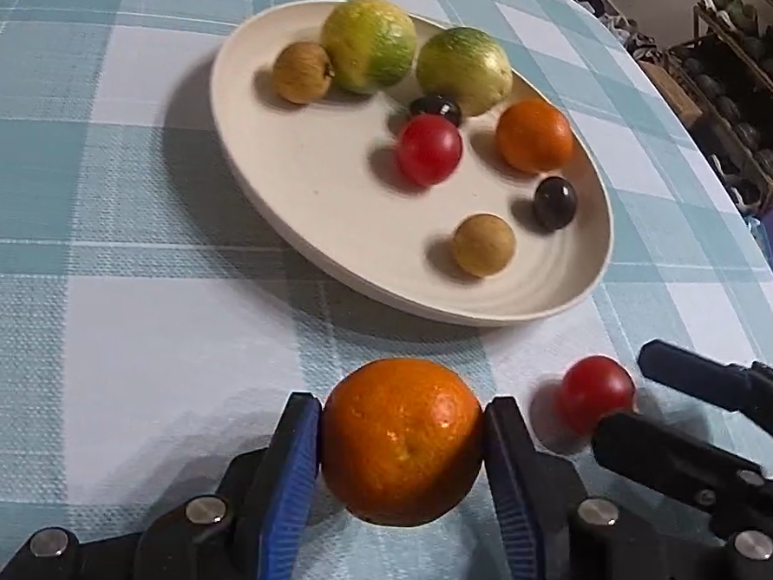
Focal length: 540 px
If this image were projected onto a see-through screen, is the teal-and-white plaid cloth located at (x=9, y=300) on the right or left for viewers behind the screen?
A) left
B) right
B

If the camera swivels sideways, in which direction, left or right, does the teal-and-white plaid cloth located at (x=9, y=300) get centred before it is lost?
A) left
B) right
A

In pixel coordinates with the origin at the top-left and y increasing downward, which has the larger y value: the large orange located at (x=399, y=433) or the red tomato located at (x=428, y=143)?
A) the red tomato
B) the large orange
B

